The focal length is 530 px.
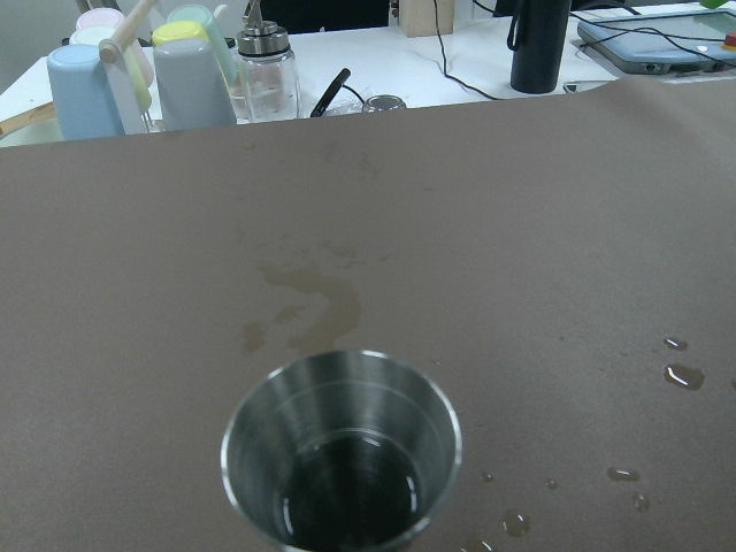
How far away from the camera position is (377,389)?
0.125m

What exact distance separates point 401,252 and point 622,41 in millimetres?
776

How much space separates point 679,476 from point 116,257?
335mm

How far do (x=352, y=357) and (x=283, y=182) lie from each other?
1.042 ft

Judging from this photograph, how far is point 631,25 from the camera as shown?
0.958 meters

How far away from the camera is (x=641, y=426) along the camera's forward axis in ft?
0.782

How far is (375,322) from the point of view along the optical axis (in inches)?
11.64

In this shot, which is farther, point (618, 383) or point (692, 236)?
point (692, 236)

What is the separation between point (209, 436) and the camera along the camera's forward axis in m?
0.242

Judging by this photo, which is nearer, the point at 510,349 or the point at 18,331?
the point at 510,349

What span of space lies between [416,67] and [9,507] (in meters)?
0.872

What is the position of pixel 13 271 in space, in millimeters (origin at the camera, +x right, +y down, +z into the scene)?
(-229, -5, 343)

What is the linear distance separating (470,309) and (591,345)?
65 mm

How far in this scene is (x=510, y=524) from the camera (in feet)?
0.677

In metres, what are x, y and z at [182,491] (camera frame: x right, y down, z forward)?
(-0.077, 0.088, 0.222)

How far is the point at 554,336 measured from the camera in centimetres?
28.2

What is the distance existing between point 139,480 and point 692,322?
0.284 metres

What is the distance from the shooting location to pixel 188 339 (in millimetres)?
291

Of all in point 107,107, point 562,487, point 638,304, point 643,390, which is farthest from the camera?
point 107,107

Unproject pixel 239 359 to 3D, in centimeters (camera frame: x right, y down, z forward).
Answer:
(-6.7, 4.2, 27.8)

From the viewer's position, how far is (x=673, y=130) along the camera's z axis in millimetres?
461

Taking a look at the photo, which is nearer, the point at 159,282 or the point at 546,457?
the point at 546,457

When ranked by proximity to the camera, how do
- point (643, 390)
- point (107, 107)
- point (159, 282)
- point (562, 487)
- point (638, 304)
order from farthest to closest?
1. point (107, 107)
2. point (159, 282)
3. point (638, 304)
4. point (643, 390)
5. point (562, 487)
